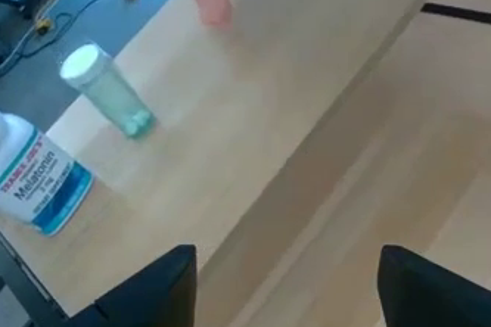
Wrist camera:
Is the blue label located at (44,184) lost if only the left half of the frame is kept? Answer in JSON.
=> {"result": "no"}
With col = 1 - int(2 * x / width), which index would the blue label located at (44,184) get, column 1 or column 0? Answer in JSON.
=> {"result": "column 1"}
